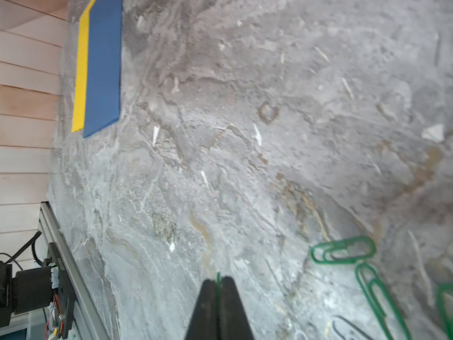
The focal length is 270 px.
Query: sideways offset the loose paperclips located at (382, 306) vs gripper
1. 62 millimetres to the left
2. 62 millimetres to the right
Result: 2. 62 millimetres to the right
